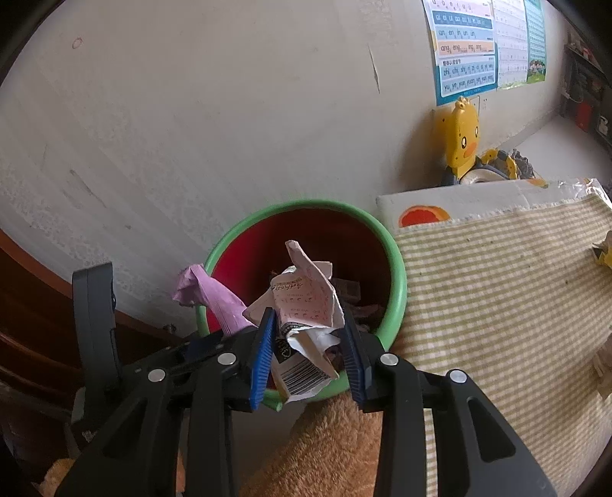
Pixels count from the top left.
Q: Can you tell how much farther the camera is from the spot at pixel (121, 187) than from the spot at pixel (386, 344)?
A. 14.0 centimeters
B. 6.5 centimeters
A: A. 14.0 centimeters
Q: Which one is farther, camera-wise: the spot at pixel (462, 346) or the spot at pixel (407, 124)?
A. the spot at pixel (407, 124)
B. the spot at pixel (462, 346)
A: A. the spot at pixel (407, 124)
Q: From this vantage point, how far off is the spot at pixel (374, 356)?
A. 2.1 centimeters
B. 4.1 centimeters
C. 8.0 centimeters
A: C. 8.0 centimeters
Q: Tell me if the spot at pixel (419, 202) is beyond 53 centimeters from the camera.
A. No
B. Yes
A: A. No
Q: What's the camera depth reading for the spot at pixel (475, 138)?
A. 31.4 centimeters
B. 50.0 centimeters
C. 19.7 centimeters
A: B. 50.0 centimeters
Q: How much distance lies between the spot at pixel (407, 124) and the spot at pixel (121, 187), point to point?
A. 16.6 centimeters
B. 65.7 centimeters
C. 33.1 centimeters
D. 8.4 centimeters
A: B. 65.7 centimeters
